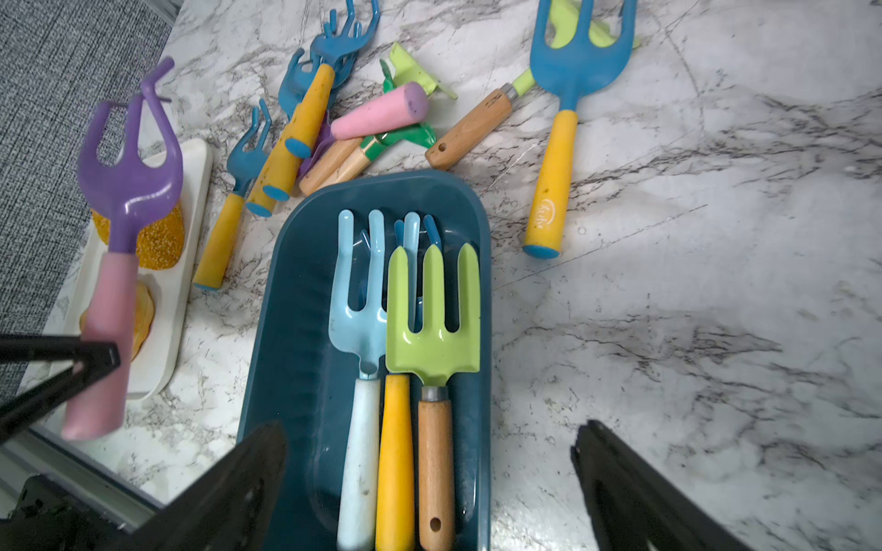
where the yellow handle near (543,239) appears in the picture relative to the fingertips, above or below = above
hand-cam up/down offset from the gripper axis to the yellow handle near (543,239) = up by 9mm
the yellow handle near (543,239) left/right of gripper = right
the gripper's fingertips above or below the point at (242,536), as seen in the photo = above
